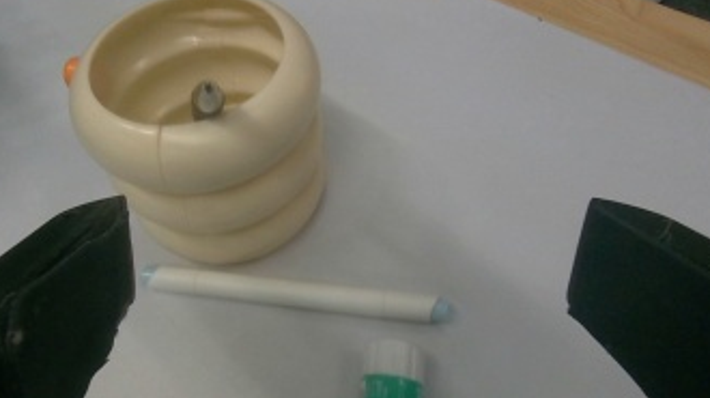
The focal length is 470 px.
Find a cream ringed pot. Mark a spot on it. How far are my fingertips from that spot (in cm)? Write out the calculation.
Where the fingertips would meet: at (339, 218), depth ≈ 11.2 cm
Cream ringed pot: at (218, 175), depth ≈ 17.1 cm
Ahead = object depth - fingertip depth = 17.1 - 11.2 = 5.9 cm
Right of the fingertips ≈ -4.0 cm
Down from the fingertips ≈ -1.2 cm
Straight-line distance = sqrt(ahead^2 + right^2 + down^2) = sqrt(5.9^2 + (-4.0)^2 + (-1.2)^2) = 7.2 cm
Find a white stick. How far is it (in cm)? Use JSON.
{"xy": [297, 293], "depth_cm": 21.9}
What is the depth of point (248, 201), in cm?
19.1
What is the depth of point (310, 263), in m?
0.24
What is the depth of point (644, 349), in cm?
7.3
